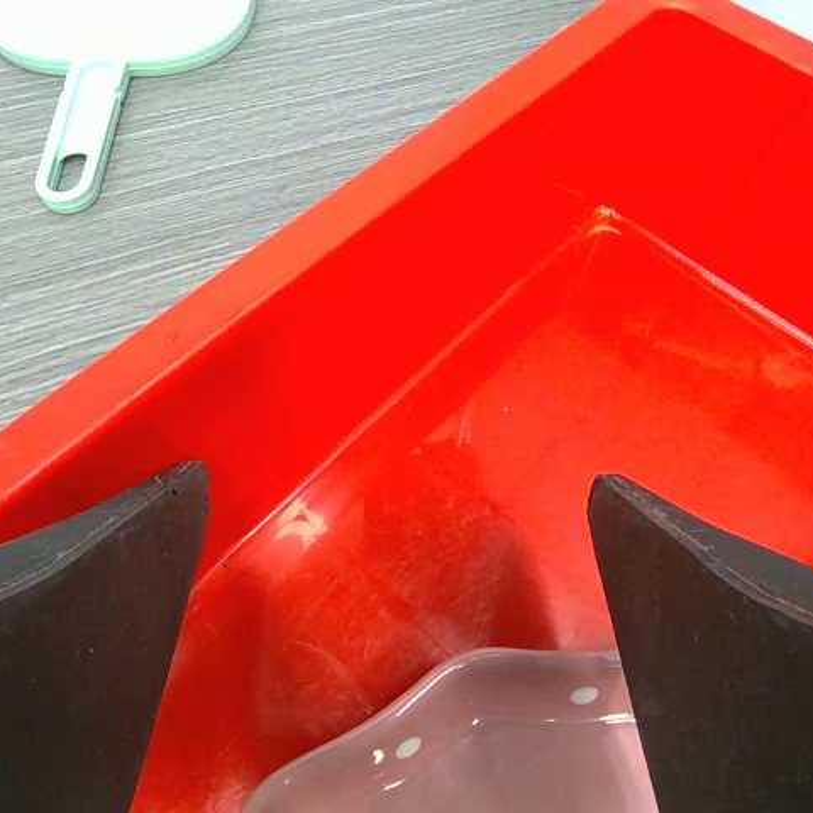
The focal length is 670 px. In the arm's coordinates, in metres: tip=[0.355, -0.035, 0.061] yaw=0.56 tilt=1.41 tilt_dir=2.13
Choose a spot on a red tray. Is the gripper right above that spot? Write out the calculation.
Red tray: pixel (651, 263)
Going straight down, the gripper lands at: (395, 551)
Gap right in the picture ≈ 0.094 m
Gap up in the picture ≈ 0.112 m
Picture right, in the arm's axes = (cos(yaw), sin(yaw)) = (cos(0.56), sin(0.56)) = (0.847, 0.531)
Picture up, in the arm's axes = (-sin(yaw), cos(yaw)) = (-0.531, 0.847)
Move = gap right × picture right + gap up × picture up = 0.094 × (0.847, 0.531) + 0.112 × (-0.531, 0.847) = (0.020, 0.145) m
Target = tip + move = (0.355, -0.035) + (0.020, 0.145) = (0.375, 0.110) m
Length of the move = √(0.020² + 0.145²) = 0.146 m
Lined up (within 0.02 m)? 0.146 ≥ 0.02, so no
